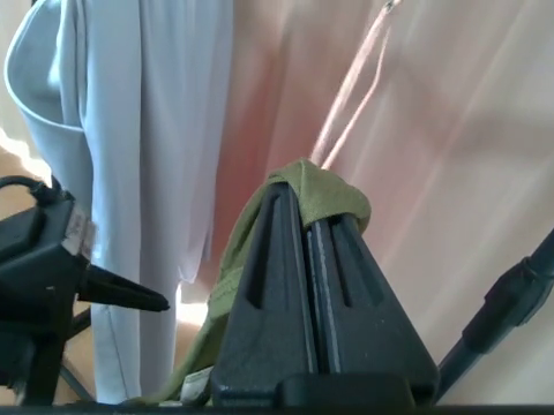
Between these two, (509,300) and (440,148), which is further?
(440,148)

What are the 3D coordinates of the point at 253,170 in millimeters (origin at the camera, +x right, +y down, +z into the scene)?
(-43, -69, 691)

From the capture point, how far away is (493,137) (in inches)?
18.15

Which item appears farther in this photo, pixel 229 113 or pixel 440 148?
pixel 229 113

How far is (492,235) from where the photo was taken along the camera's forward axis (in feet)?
1.664

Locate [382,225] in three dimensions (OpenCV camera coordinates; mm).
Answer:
(168, 29, 594)

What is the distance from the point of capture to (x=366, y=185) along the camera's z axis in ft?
1.904

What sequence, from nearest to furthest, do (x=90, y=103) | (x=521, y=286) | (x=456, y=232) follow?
(x=521, y=286) → (x=90, y=103) → (x=456, y=232)

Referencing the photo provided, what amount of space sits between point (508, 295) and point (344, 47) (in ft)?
1.218

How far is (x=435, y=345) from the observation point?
621 millimetres

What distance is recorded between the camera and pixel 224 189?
76.4 centimetres

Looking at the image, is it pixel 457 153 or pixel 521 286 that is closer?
pixel 521 286

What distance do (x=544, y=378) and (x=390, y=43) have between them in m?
0.540

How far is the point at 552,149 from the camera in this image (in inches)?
16.95

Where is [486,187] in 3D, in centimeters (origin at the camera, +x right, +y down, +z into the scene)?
(27.5, -2.6, 48.8)

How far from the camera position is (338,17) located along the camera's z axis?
49.3 cm

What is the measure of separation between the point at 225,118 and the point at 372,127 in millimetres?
274

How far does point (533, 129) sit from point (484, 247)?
170 mm

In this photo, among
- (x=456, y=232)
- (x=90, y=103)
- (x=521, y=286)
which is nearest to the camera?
(x=521, y=286)

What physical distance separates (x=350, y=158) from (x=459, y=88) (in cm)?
17.8

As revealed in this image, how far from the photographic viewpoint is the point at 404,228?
57.6 centimetres

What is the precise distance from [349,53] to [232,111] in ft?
0.775

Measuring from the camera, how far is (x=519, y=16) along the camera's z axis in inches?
15.67
